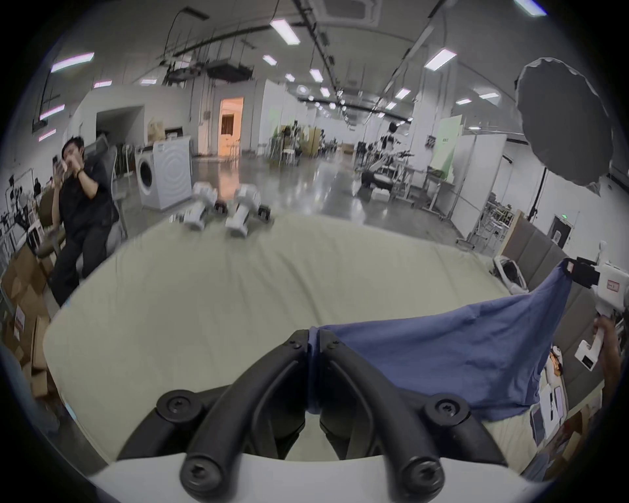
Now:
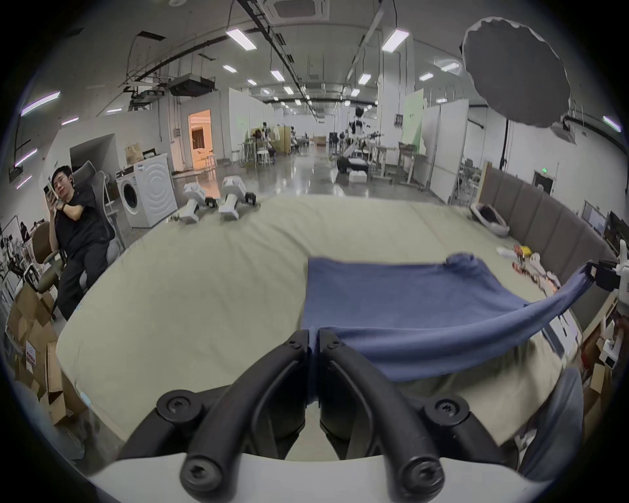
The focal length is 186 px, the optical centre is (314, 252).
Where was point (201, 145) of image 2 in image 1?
[230, 132]
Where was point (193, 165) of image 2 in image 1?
[217, 150]
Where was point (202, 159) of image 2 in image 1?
[227, 146]
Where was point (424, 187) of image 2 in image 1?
[445, 216]
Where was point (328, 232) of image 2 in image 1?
[342, 274]
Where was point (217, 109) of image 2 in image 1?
[251, 98]
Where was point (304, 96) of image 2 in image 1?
[340, 101]
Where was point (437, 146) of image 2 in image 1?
[465, 177]
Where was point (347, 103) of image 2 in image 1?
[381, 115]
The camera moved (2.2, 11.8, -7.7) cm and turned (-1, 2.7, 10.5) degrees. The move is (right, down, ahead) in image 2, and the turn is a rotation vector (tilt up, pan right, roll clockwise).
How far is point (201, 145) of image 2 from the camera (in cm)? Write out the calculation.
In image 1: (230, 132)
Lens distortion: too large to triangulate
Estimated depth ≈ 546.8 cm
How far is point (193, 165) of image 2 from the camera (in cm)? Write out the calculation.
In image 1: (217, 150)
Lens distortion: too large to triangulate
Estimated depth ≈ 549.3 cm
